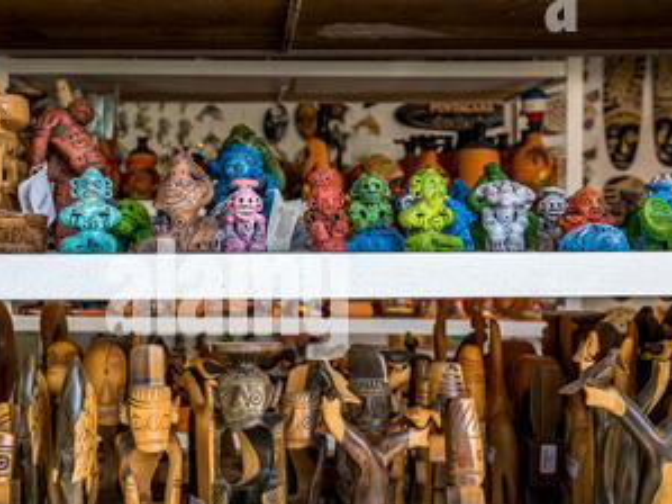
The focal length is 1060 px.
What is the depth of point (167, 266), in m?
0.975
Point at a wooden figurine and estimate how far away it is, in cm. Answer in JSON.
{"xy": [250, 480], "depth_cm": 106.7}
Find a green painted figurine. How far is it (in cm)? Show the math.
Pixel: (428, 214)
Edges: (423, 169), (432, 250)
Apparent size = √((432 − 423)² + (250 − 169)²) = 81 px
True size ≈ 8.3 cm
Depth = focal length × true size / apparent size = 1060 × 8.3 / 81 = 108.6 cm
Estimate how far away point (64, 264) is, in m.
0.969
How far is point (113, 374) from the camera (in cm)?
118.1
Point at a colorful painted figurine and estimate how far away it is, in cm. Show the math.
Pixel: (91, 217)
Edges: (88, 253), (93, 169)
Apparent size = √((93 − 88)² + (253 − 169)²) = 84 px
True size ≈ 8.2 cm
Depth = focal length × true size / apparent size = 1060 × 8.2 / 84 = 103.5 cm
